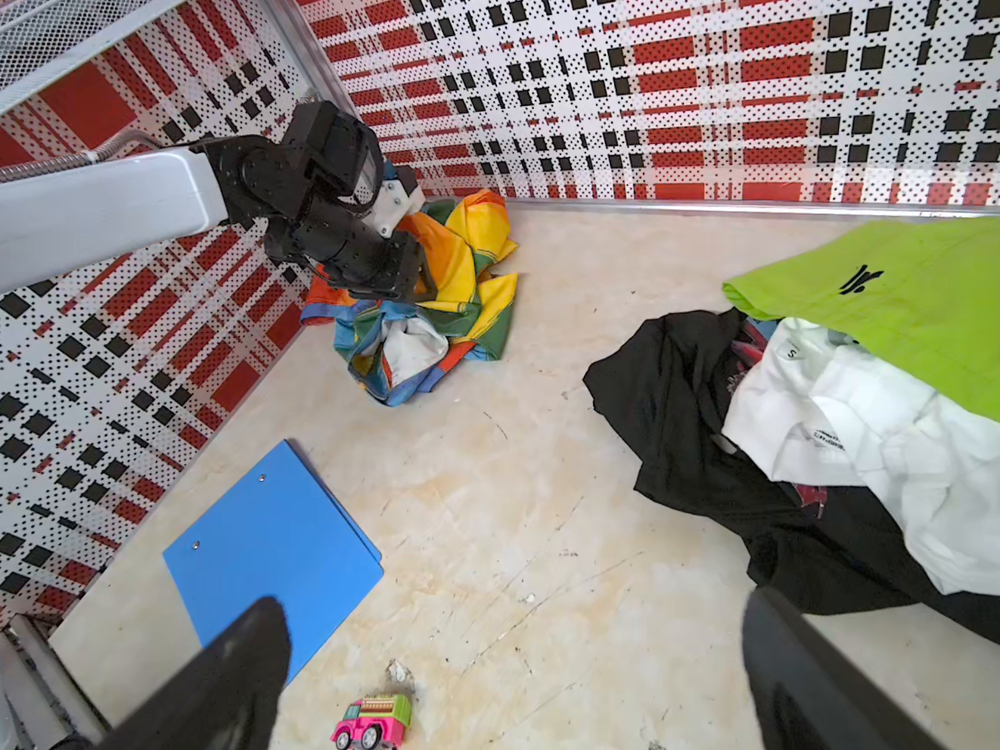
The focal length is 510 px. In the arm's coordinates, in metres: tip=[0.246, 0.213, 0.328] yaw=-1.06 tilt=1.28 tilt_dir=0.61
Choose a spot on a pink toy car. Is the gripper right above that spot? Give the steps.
Pink toy car: at (373, 724)
Going straight down, the gripper lands: below the image
Error right in the image ≈ -0.204 m
Error up in the image ≈ 0.050 m
Image right, in the arm's axes = (cos(yaw), sin(yaw)) = (cos(-1.06), sin(-1.06)) = (0.489, -0.872)
Image up, in the arm's axes = (-sin(yaw), cos(yaw)) = (0.872, 0.489)
Move = error right * image right + error up * image up = -0.204 * (0.489, -0.872) + 0.050 * (0.872, 0.489) = (-0.056, 0.202) m
New position = tip + move = (0.246, 0.213) + (-0.056, 0.202) = (0.190, 0.415) m
Distance to move = sqrt((-0.056)^2 + 0.202^2) = 0.210 m
Lined up (within 0.02 m)? 0.210 >= 0.02, so no
